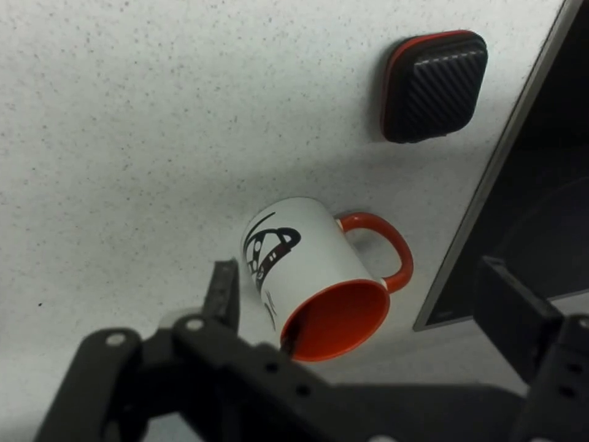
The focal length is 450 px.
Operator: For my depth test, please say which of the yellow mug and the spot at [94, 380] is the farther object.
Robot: not found
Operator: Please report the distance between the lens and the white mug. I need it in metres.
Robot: about 0.303 m
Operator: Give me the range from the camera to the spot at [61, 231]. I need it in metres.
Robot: about 0.298 m
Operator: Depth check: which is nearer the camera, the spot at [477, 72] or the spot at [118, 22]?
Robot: the spot at [118, 22]
